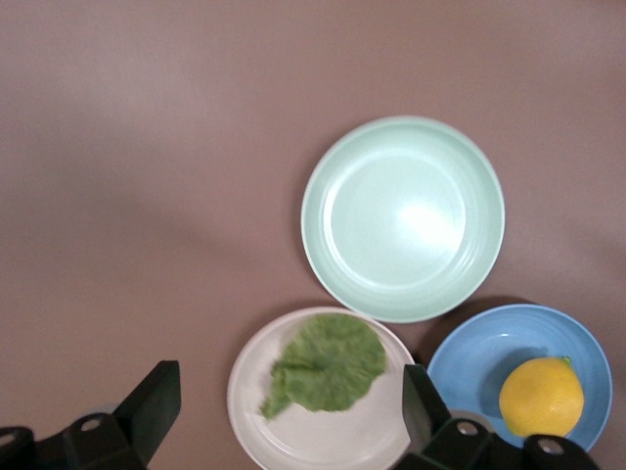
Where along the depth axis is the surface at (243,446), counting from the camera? Approximately 38.8 centimeters.
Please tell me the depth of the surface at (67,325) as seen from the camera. Approximately 39.9 centimeters.
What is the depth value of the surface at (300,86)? Approximately 37.6 centimeters.
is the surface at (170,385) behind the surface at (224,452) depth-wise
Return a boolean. False
